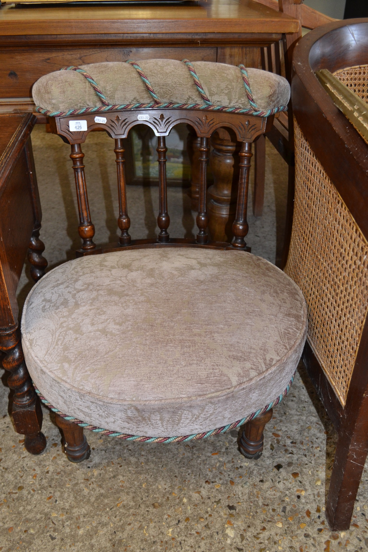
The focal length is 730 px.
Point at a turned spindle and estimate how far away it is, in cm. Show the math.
Pixel: (83, 198)
Endpoints: (75, 143), (88, 249)
Span in the image = √((88 - 75)² + (249 - 143)²) = 107 px
Real span ≈ 22.8 cm
Depth = focal length × real span / span in the image = 730 × 22.8 / 107 = 155.6 cm
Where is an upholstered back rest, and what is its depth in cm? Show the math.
Pixel: (160, 112)
Endpoints: (50, 123), (284, 108)
Span in the image = √((284 - 50)² + (123 - 108)²) = 234 px
Real span ≈ 47.1 cm
Depth = focal length × real span / span in the image = 730 × 47.1 / 234 = 146.9 cm
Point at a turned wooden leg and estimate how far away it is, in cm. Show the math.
Pixel: (223, 185)
Endpoints: (221, 240), (226, 129)
Span in the image = √((226 - 221)² + (240 - 129)²) = 111 px
Real span ≈ 28.9 cm
Depth = focal length × real span / span in the image = 730 × 28.9 / 111 = 190.1 cm
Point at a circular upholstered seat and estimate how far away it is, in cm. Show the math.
Pixel: (163, 338)
Endpoints: (24, 342), (304, 331)
Span in the image = √((304 - 24)² + (342 - 331)²) = 280 px
Real span ≈ 50.3 cm
Depth = focal length × real span / span in the image = 730 × 50.3 / 280 = 131.1 cm
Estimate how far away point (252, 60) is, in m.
1.712
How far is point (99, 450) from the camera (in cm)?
156.9
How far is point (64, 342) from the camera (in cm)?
130.2
